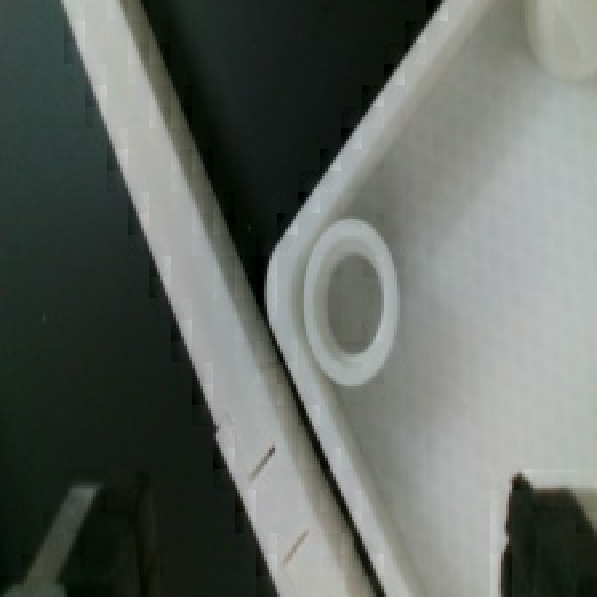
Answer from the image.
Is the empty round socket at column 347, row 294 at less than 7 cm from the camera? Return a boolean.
False
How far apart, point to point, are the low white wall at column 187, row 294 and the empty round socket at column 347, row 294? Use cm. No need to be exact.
Around 6 cm.
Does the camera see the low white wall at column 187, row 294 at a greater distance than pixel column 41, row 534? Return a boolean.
False
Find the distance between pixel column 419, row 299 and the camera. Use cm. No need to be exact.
That's 17 cm.
